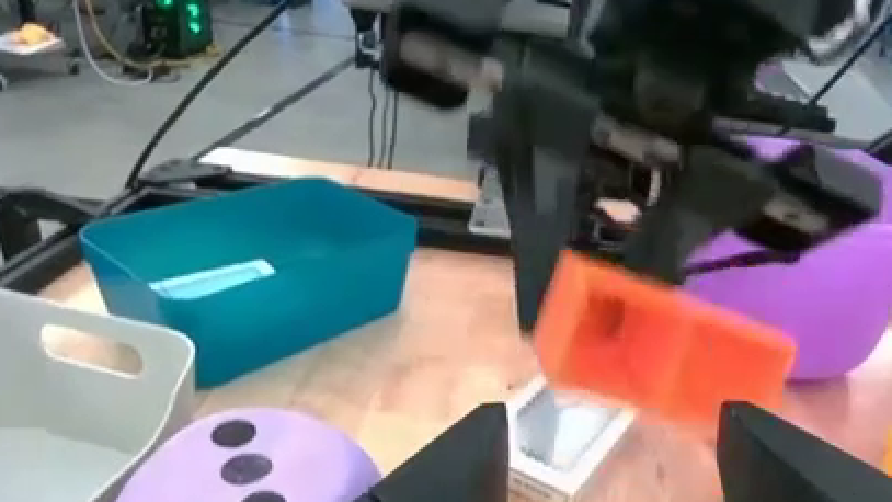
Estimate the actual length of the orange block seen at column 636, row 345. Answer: 70 mm
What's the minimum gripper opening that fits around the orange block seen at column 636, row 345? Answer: 33 mm
